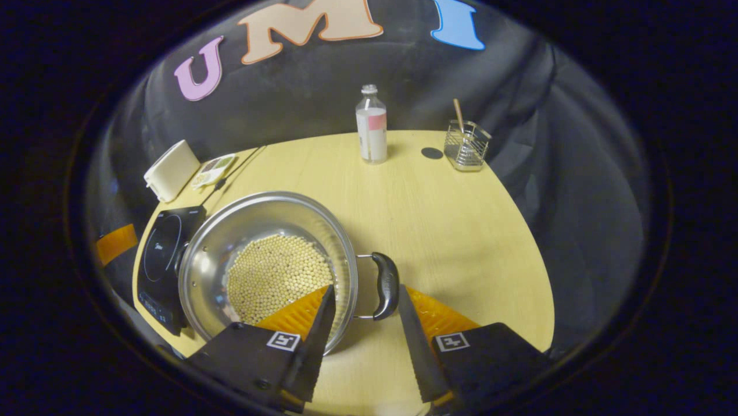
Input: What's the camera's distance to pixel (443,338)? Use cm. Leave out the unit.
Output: 6.2
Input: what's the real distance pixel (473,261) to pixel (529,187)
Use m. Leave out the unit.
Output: 0.623
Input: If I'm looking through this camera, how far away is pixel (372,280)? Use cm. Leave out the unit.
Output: 23.5
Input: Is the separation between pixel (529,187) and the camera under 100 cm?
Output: Yes.
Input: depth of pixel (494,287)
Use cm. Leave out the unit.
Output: 20.7
